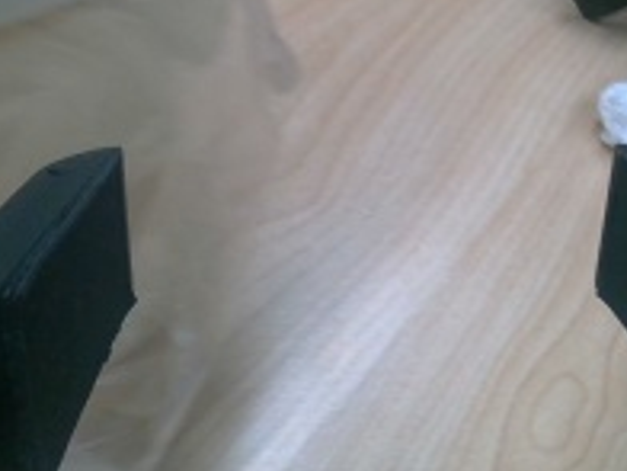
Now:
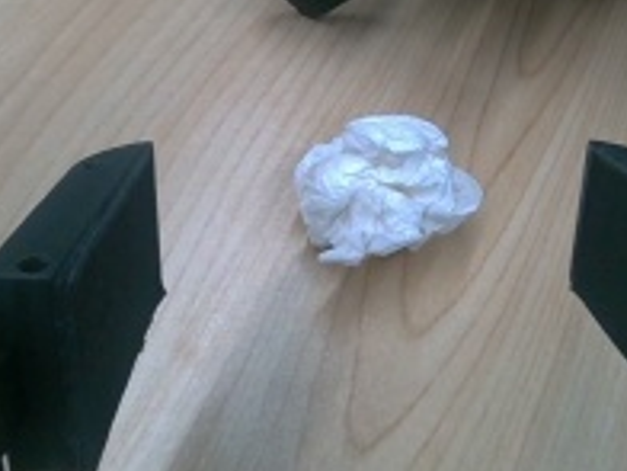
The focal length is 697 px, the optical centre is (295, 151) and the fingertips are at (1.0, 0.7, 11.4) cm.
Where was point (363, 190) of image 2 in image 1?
out of view
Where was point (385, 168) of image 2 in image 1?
out of view
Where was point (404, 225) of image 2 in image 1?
out of view
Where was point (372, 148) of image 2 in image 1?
out of view
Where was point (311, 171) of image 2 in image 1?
[616, 94]
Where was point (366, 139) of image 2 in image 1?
out of view
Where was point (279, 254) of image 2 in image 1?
[582, 148]
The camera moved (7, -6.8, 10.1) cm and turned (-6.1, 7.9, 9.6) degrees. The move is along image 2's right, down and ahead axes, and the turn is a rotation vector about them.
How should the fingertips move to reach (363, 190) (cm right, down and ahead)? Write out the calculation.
Match in image 1: out of view, so can't triangulate
Estimated depth ≈ 15.1 cm
Right of the camera = (x − centre x) × depth / focal length = (363 − 295) × 15.1 / 697 = 1.5 cm
Down from the camera = (y − centre y) × depth / focal length = (190 − 151) × 15.1 / 697 = 0.8 cm
From the fingertips = (right, down, depth) − fingertips = (1.5, 0.8, 15.1) − (1.0, 0.7, 11.4) = (0.5, 0.1, 3.7) cm
Between the fingers? no
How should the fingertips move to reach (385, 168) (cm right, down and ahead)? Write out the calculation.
Match in image 1: out of view, so can't triangulate
Estimated depth ≈ 15.2 cm
Right of the camera = (x − centre x) × depth / focal length = (385 − 295) × 15.2 / 697 = 2.0 cm
Down from the camera = (y − centre y) × depth / focal length = (168 − 151) × 15.2 / 697 = 0.4 cm
From the fingertips = (right, down, depth) − fingertips = (2.0, 0.4, 15.2) − (1.0, 0.7, 11.4) = (1.0, -0.3, 3.8) cm
Between the fingers? no
